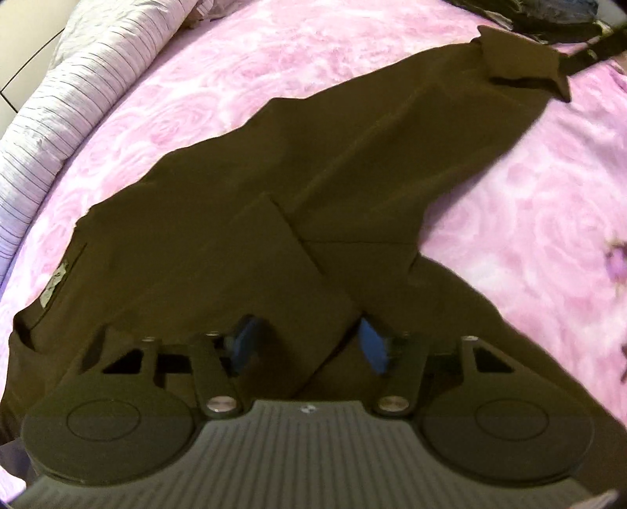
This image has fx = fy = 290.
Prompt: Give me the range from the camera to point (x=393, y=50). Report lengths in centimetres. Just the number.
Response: 22.2

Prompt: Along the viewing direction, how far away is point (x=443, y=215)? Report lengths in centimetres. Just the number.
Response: 14.3

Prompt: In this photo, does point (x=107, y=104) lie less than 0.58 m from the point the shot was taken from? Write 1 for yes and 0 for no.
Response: 1

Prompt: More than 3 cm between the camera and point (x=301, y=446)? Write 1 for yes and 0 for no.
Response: 1

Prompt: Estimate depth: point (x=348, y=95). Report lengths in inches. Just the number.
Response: 7.6

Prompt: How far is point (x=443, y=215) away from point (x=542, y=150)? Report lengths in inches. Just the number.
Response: 4.0

